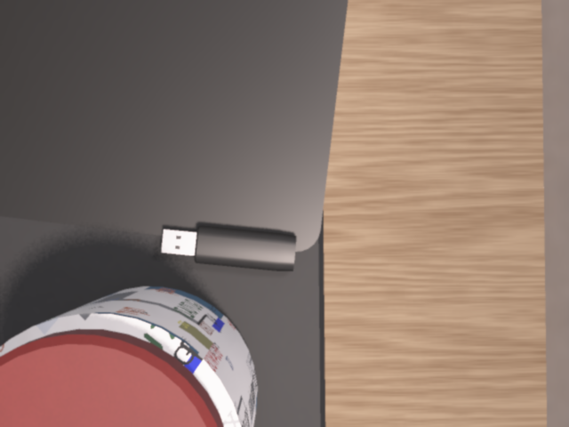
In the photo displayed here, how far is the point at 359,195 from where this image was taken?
3.910ft

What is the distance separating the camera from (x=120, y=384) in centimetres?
21.0

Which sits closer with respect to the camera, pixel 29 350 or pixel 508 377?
pixel 29 350

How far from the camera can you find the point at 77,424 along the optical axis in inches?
8.27

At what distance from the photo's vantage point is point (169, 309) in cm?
27.0

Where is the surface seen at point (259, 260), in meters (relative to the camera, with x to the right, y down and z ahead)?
(-0.009, 0.016, 0.322)

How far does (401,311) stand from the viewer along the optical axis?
119.0cm

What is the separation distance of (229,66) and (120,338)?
0.15m

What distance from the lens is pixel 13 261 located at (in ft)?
1.09

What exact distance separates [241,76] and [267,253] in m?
0.07

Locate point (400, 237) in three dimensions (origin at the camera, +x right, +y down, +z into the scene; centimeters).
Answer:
(14.9, 3.0, 119.1)

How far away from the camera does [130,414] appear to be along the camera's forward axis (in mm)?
210

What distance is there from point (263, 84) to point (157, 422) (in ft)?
0.52

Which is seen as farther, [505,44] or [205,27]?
[505,44]

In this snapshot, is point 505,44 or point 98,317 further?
point 505,44

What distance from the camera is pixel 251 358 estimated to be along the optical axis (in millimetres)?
325

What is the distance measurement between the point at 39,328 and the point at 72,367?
0.93 inches

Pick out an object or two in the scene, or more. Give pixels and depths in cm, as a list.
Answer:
- plug (234,247): 32.2 cm
